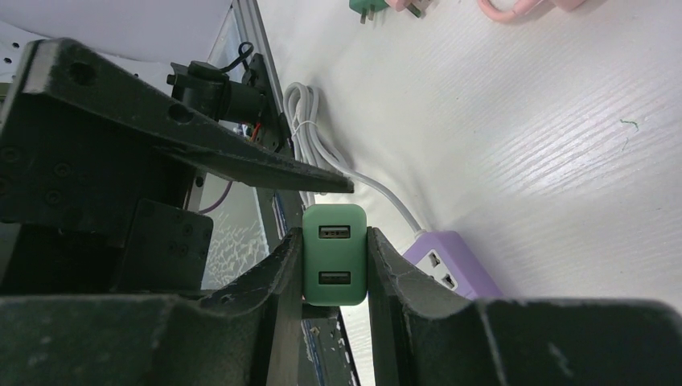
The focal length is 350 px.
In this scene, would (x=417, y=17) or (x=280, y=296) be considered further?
(x=417, y=17)

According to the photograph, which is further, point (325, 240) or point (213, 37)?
point (213, 37)

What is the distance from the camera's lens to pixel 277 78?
547 millimetres

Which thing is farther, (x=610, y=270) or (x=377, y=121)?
(x=377, y=121)

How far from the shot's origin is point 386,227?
345mm

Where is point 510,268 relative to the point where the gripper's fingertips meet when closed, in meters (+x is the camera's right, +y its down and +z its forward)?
(0.124, 0.036, 0.098)

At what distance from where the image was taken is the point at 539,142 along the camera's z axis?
0.24 metres

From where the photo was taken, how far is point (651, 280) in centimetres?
18.9

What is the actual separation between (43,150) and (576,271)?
0.27 meters

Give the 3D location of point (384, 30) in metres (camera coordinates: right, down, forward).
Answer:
(0.047, -0.172, 0.363)

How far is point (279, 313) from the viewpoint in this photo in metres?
0.07

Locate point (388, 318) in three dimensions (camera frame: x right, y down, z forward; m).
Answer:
(0.010, 0.026, 0.073)

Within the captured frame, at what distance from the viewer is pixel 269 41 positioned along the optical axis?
576 mm

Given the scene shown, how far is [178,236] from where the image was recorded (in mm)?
166

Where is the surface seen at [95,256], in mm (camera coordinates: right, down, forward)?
(-99, 26, 140)

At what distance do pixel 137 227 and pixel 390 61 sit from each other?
290 mm

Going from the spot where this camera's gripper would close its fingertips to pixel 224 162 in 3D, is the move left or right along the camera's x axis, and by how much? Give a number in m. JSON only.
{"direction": "left", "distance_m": 0.047}

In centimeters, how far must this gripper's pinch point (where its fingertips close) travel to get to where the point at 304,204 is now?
31.6

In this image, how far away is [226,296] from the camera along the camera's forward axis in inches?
3.02

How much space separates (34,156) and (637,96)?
286 millimetres

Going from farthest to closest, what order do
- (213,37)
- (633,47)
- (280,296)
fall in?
(213,37)
(633,47)
(280,296)

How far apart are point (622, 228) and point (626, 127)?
0.06 meters

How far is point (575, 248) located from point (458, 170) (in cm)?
10.1

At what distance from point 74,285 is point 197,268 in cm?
5.3

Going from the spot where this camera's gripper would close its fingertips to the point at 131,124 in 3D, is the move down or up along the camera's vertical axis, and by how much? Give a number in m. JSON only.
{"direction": "up", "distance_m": 0.042}

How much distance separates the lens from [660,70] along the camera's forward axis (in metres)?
0.19

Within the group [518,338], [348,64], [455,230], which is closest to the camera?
[518,338]
